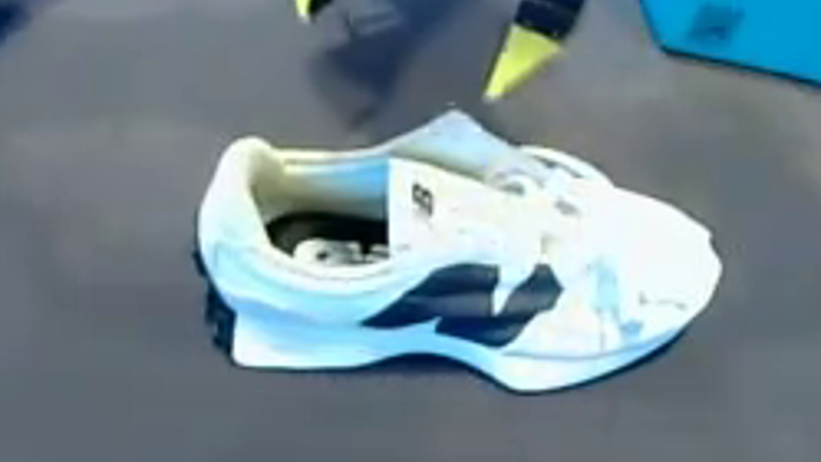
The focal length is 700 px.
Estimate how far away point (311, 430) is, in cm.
36.5
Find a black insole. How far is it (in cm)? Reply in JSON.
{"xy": [288, 226], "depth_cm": 36.3}
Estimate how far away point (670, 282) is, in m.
0.359
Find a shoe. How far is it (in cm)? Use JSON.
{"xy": [469, 249], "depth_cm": 30.9}
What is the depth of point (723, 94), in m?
0.517
